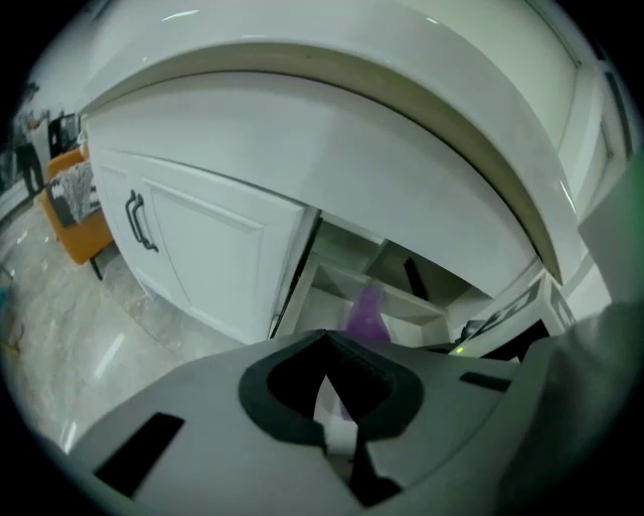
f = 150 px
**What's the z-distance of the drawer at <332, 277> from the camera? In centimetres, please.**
20.3 cm

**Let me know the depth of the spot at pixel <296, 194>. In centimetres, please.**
11.7 cm

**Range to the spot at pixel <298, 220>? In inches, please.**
5.2 in

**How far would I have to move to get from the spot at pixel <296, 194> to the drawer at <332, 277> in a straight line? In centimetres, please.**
12.2 cm

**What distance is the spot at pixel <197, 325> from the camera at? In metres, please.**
0.494 m

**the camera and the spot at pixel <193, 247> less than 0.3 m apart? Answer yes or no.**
yes

